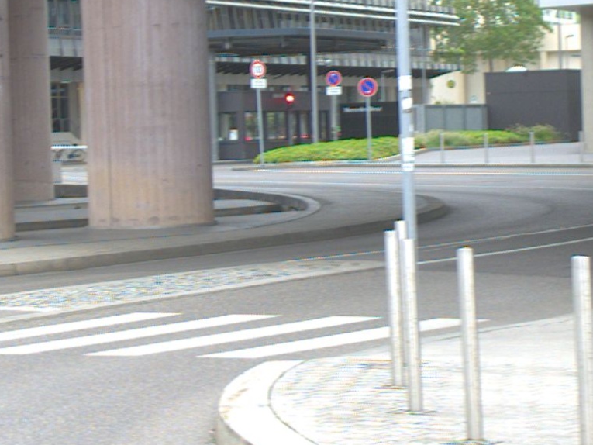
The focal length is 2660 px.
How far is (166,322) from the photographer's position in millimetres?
24318

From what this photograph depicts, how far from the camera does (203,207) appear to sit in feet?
136

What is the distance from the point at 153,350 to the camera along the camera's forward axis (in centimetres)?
2109

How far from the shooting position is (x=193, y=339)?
2242cm

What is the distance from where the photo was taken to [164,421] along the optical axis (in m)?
16.0

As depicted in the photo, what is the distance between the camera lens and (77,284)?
2958cm

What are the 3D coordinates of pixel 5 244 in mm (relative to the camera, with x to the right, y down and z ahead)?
(-4110, 314, 37493)

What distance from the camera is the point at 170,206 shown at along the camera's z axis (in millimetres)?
41498

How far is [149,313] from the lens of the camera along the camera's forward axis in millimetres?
25179

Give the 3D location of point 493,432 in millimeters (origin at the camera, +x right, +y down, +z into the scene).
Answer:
(912, 965, 12429)

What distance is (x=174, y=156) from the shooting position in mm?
41466

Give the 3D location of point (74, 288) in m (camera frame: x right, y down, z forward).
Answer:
(-2.45, 0.73, 29.22)
